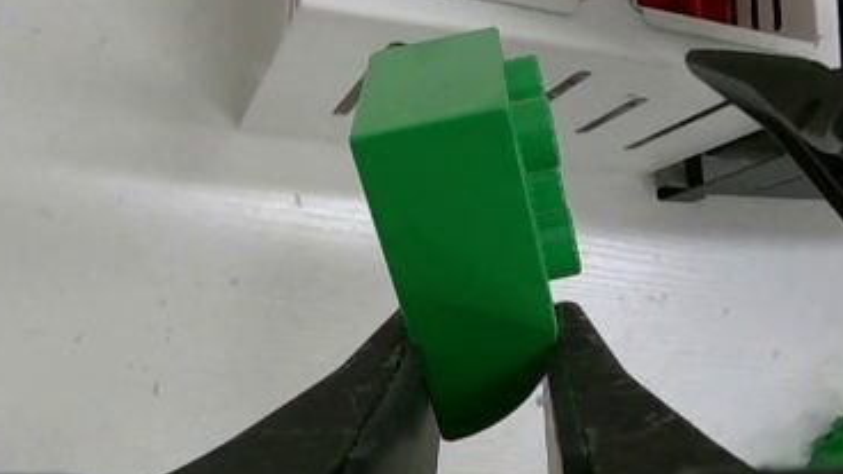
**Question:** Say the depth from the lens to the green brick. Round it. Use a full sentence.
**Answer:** From where the picture was taken, the green brick is about 11 cm away.

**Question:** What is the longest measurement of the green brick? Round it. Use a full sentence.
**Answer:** The span of the green brick along its longest direction is 5 cm.

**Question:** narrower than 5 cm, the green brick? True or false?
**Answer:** true

